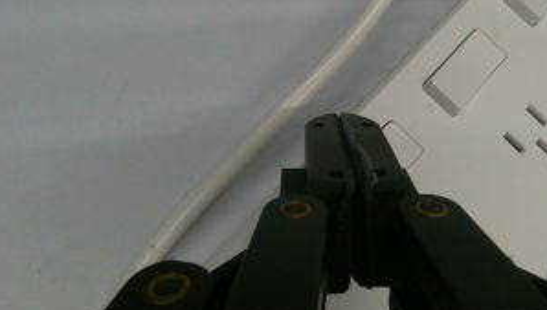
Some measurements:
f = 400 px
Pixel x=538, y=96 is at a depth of 4.7 in.
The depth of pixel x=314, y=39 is 5.7 in.
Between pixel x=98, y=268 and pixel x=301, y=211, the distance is 3.4 in.
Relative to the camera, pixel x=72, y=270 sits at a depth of 5.1 in.
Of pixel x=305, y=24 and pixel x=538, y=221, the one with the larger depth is pixel x=305, y=24.
